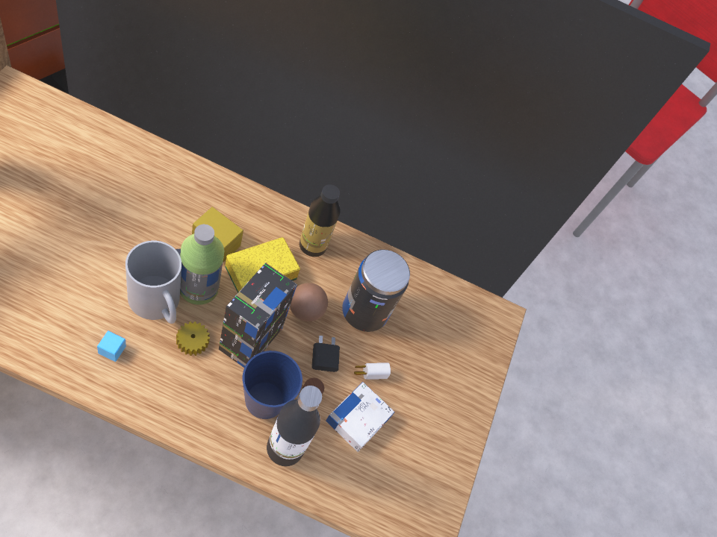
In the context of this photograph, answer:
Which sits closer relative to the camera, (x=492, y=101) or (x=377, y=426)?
(x=377, y=426)

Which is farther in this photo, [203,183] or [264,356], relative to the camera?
[203,183]

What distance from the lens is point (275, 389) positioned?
123.0 cm

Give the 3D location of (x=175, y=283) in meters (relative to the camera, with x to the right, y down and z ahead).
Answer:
(-0.288, 0.024, 1.184)

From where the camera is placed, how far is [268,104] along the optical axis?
1.543 m

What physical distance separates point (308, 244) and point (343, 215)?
1.334 ft

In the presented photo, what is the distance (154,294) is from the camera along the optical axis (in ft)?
3.839

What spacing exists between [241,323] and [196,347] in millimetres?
137

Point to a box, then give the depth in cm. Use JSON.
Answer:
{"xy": [360, 416], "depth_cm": 121.3}

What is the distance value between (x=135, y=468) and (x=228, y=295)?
0.891 metres

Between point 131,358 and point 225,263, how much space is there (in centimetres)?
23.0

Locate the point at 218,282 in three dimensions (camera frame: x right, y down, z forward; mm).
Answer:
(-233, 23, 1252)

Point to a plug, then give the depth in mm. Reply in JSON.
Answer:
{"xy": [374, 371], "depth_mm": 1258}

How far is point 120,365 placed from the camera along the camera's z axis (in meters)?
1.194

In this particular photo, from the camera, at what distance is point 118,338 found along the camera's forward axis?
118.3 centimetres

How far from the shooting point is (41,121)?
139.1cm

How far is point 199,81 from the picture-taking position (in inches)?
61.71

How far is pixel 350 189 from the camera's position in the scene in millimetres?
1661

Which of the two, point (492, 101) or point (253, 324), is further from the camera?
point (492, 101)
